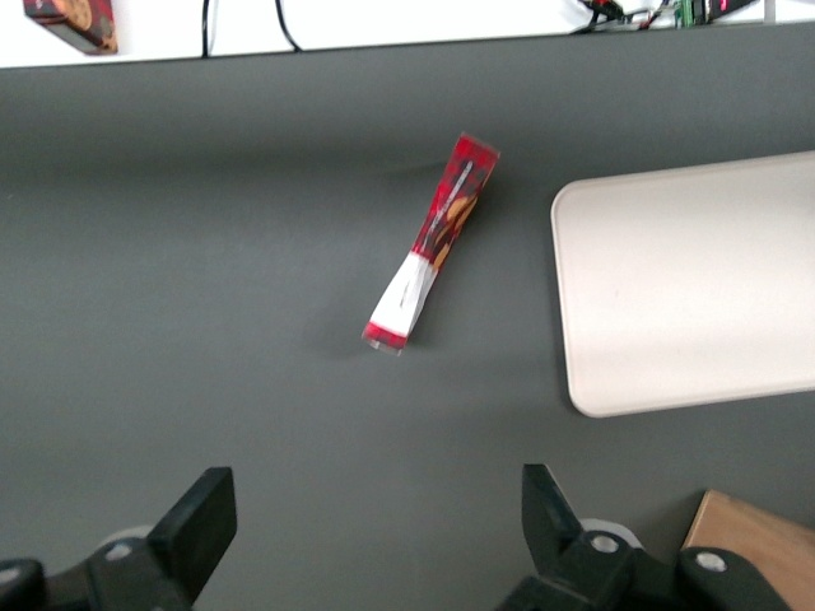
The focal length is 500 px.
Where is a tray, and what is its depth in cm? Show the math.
Position in the image: (688, 281)
Opposite edges: (678, 169), (708, 403)
Size in pixels = sqrt((708 - 678)**2 + (403 - 169)**2) = 236 px
Physical size ~ 27.0 cm
Distance = focal length * physical size / size in pixels = 500 * 27.0 / 236 = 57.2 cm
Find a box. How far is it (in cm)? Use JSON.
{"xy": [79, 21], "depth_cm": 48.9}
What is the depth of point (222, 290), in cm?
56.3
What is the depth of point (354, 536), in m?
0.583
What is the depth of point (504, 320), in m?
0.565
